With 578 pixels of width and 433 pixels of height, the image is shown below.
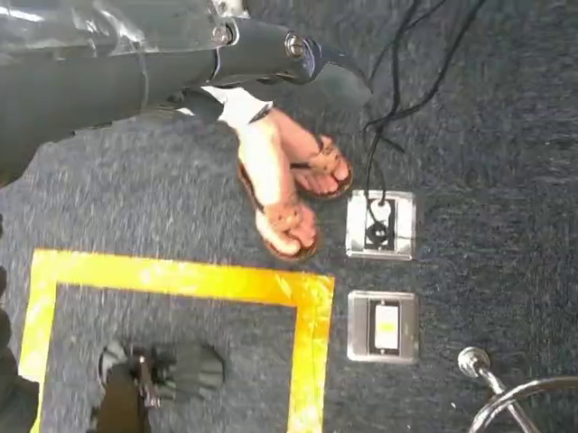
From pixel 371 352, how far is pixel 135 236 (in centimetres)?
50.5

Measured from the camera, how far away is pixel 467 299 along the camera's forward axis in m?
0.679

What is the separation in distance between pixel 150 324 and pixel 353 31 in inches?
27.28

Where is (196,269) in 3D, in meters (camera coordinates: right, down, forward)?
(-0.180, 0.102, 0.745)

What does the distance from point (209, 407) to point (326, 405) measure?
0.221 metres

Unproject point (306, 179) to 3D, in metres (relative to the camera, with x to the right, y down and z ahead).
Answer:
(0.030, -0.065, 0.676)

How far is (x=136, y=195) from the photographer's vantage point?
0.774 meters

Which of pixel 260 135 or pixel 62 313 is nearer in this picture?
pixel 260 135

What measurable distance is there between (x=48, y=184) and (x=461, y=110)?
840 millimetres

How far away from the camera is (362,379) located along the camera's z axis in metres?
0.692

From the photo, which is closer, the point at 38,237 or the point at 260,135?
the point at 260,135

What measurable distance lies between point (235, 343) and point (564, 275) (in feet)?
1.930

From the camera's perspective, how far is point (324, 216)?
2.369 feet

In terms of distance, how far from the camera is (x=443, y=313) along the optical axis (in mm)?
682

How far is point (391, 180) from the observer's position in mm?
711

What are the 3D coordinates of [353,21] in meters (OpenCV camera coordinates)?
(0.124, -0.377, 0.746)

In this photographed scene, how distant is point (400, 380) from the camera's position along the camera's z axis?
684mm

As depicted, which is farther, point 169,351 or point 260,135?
point 169,351

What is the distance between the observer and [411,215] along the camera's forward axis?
2.300ft

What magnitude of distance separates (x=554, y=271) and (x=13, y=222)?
3.477ft

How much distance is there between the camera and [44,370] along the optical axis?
0.775 meters
